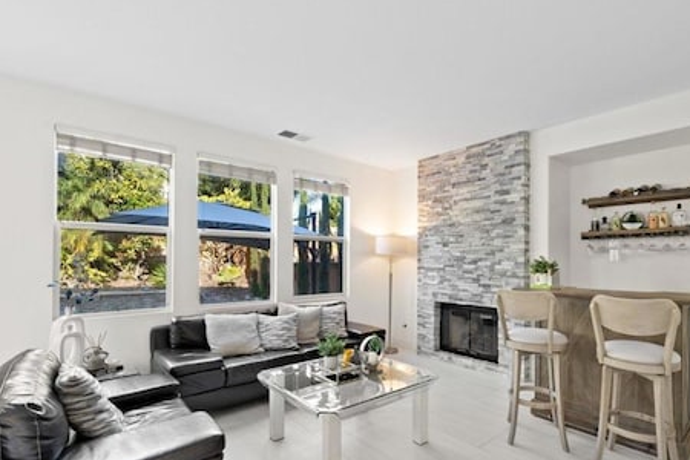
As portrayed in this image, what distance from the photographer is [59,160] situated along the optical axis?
141 inches

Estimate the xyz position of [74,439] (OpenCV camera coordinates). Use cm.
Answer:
(-125, 100, 186)

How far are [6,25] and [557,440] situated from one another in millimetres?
4484

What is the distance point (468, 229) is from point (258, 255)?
2560 mm

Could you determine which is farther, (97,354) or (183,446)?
(97,354)

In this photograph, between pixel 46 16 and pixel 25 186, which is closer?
pixel 46 16

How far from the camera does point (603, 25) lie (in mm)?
2137

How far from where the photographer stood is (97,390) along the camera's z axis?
6.53 ft

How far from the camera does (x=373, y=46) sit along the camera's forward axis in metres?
2.56

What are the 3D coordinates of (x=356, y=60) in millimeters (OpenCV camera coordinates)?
(117, -1184, 2747)

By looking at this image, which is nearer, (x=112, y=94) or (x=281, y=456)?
(x=281, y=456)

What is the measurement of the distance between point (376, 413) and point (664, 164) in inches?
140

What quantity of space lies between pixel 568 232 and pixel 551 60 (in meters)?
2.07

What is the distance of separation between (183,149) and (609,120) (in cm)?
419

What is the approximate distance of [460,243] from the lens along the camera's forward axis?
4536mm

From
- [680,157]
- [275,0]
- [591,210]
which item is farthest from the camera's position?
[591,210]

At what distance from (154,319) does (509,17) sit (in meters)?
3.84

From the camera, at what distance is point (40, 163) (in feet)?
11.2

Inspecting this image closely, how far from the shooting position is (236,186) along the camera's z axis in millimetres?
4438

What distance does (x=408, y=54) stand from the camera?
261cm

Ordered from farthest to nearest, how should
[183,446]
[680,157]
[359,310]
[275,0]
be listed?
[359,310]
[680,157]
[275,0]
[183,446]

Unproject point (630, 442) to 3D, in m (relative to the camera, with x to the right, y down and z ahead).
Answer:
(2.01, 1.49, 2.23)

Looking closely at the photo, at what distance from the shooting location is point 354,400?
221cm
